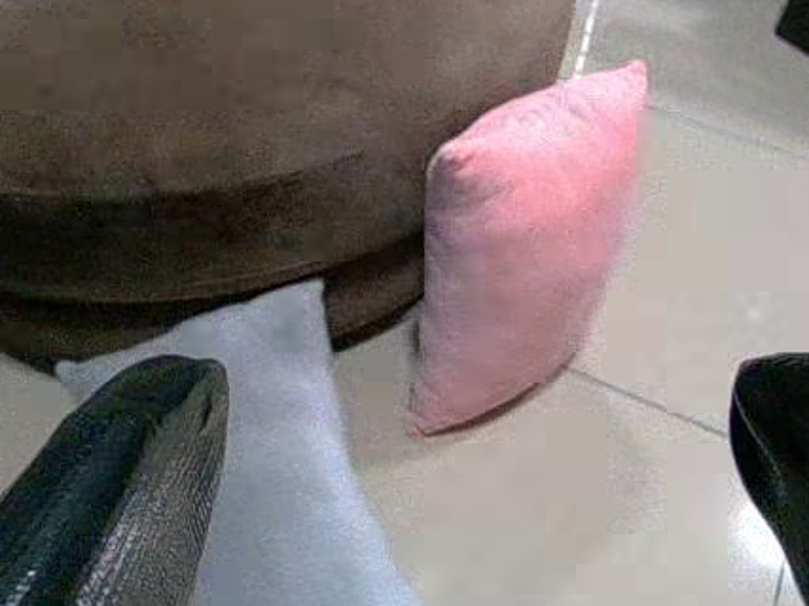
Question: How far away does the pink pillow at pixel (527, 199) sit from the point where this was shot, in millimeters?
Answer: 658

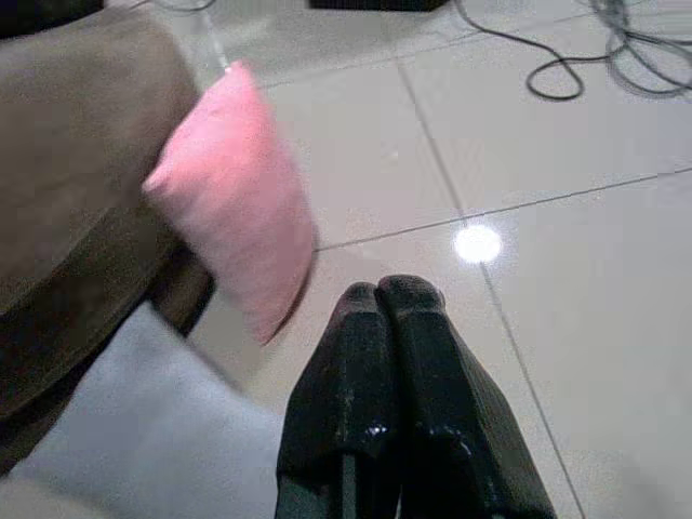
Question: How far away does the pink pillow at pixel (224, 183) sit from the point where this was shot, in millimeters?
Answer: 560

